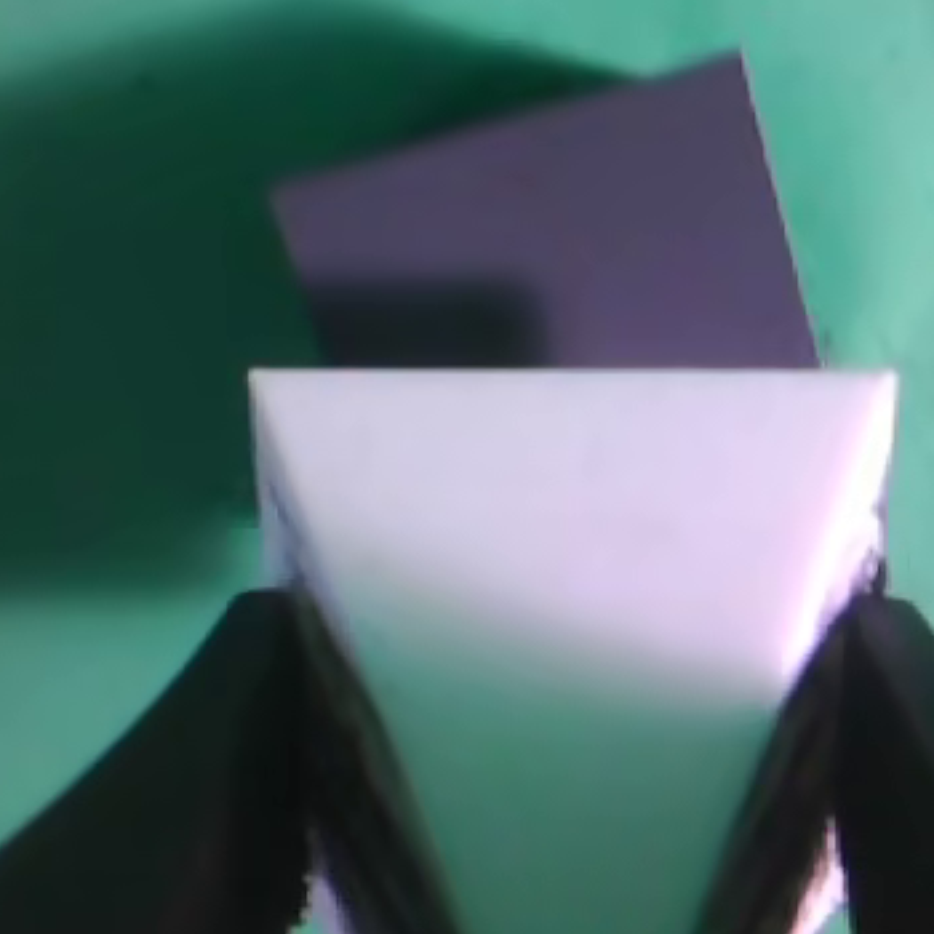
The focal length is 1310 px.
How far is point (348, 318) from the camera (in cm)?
15.2
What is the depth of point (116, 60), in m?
0.204
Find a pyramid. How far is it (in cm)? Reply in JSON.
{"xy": [569, 508], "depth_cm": 11.1}
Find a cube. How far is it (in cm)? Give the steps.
Location: (569, 241)
Edges: (314, 328), (777, 209)
Apparent span = sqrt((777 - 314)^2 + (328 - 209)^2) = 478 px
True span: about 5.6 cm
Depth = focal length * true span / apparent span = 1310 * 5.6 / 478 = 15.3 cm
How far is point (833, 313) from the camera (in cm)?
21.7
